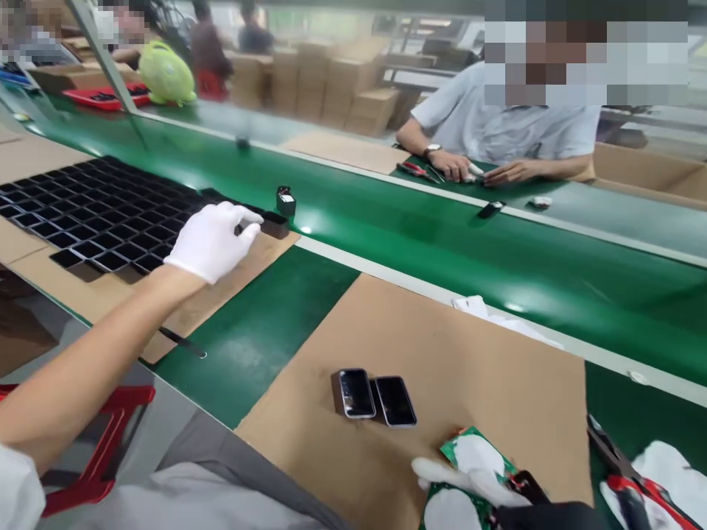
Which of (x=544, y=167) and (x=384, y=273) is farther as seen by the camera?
(x=544, y=167)

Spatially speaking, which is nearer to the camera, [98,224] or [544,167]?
[98,224]

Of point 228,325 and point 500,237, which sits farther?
point 500,237

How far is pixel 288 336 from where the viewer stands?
345 millimetres

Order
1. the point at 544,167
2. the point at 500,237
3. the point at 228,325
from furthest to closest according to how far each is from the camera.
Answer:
the point at 544,167 > the point at 500,237 > the point at 228,325

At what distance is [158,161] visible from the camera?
99.1 centimetres

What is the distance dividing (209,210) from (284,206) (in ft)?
0.915

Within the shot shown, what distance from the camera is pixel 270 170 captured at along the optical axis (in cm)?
75.3

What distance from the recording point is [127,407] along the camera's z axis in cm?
66.7

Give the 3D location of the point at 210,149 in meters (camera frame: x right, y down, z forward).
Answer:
(-0.535, -0.584, 0.822)

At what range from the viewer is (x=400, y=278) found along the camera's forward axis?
471 millimetres

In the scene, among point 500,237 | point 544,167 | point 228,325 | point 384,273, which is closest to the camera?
point 228,325

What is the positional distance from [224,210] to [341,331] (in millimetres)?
274

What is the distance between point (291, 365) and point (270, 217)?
1.135 ft

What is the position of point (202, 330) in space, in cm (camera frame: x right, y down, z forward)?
(-21.8, 12.7, 31.8)

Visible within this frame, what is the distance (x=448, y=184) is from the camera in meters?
0.822

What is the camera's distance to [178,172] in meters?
0.963

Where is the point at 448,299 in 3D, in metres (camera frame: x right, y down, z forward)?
(0.155, 0.078, 0.467)

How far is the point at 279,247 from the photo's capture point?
464 millimetres

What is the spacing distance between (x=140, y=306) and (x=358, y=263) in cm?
35.4

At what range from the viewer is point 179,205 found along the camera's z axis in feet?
1.415

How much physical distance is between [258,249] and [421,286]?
0.308 m

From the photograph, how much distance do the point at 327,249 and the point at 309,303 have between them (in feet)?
0.524
